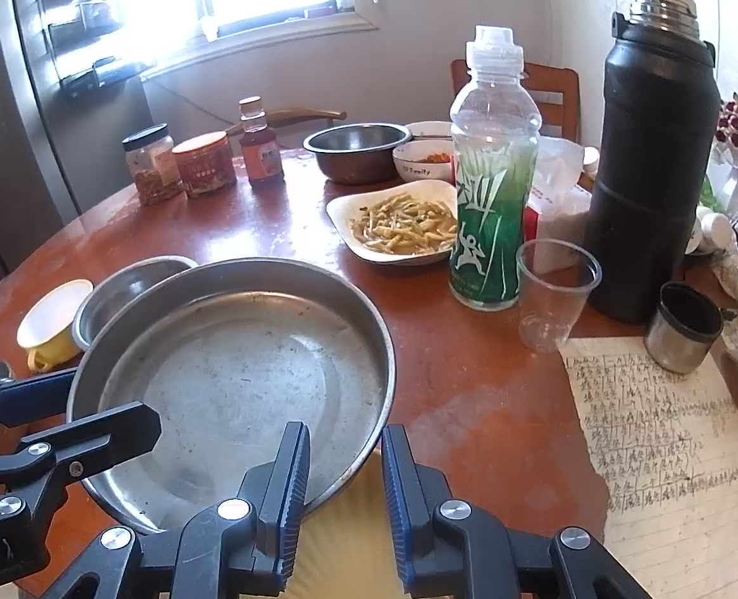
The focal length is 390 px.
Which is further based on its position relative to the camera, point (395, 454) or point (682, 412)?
point (682, 412)

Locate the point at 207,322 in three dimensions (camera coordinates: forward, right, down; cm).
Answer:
(18.4, -8.0, 1.0)

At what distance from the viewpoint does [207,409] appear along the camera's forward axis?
0.499 feet

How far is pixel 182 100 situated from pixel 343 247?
1.324 metres

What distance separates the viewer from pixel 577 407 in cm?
25.2

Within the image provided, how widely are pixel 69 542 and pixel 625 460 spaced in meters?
0.407

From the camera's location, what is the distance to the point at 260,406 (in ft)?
0.504

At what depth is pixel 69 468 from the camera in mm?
82

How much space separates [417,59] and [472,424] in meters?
1.352

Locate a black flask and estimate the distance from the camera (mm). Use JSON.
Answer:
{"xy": [652, 165], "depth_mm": 227}

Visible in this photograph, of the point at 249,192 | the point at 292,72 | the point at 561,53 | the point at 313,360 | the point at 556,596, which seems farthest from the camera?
the point at 292,72

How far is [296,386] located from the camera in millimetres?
160

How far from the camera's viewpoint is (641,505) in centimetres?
18.4

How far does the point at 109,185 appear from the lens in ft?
3.548

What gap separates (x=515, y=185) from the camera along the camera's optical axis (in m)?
0.264

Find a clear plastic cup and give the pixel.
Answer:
(555, 295)

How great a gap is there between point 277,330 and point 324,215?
35.5 cm

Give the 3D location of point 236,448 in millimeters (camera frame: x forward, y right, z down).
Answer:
(140, -52, 58)

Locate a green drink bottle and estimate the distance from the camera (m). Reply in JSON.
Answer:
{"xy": [492, 177], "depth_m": 0.263}

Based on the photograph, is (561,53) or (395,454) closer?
(395,454)
